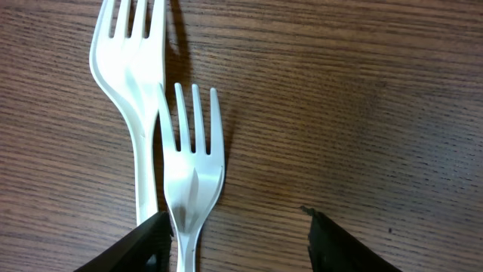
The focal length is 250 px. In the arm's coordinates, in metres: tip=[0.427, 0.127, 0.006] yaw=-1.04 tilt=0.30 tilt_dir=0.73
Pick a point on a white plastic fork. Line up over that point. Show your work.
White plastic fork: at (193, 168)
Going straight down, the gripper lands at: (242, 204)
Offset right in the image ≈ -0.021 m
Offset up in the image ≈ 0.017 m
Image right, in the arm's axes = (cos(yaw), sin(yaw)) = (cos(-1.04), sin(-1.04)) = (0.506, -0.862)
Image up, in the arm's axes = (-sin(yaw), cos(yaw)) = (0.862, 0.506)
Move = offset right × image right + offset up × image up = -0.021 × (0.506, -0.862) + 0.017 × (0.862, 0.506) = (0.004, 0.027) m
Target = tip + move = (0.427, 0.127) + (0.004, 0.027) = (0.431, 0.154) m
Length of the move = √(0.004² + 0.027²) = 0.027 m
Lined up before the move (within 0.02 m)? 0.027 ≥ 0.02, so no
